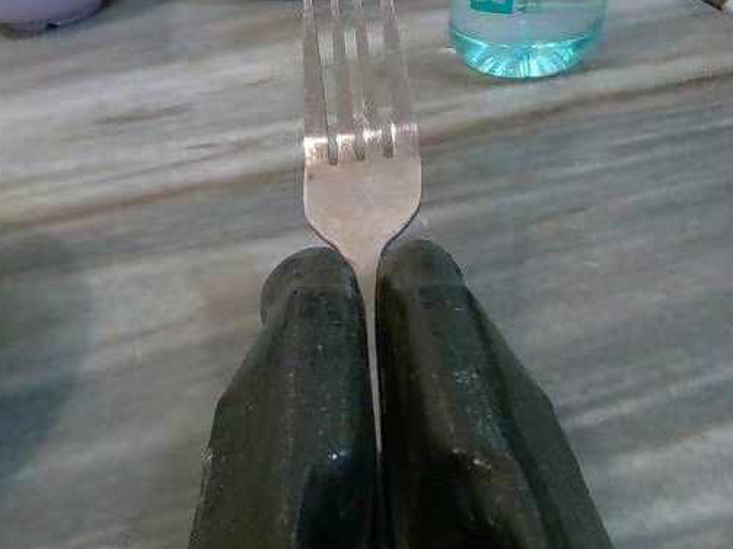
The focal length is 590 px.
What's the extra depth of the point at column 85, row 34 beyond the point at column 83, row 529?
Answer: About 8.9 in.
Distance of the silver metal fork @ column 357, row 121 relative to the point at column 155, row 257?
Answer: About 3.5 in.
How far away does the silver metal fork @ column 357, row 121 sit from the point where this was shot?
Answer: About 5.2 in.
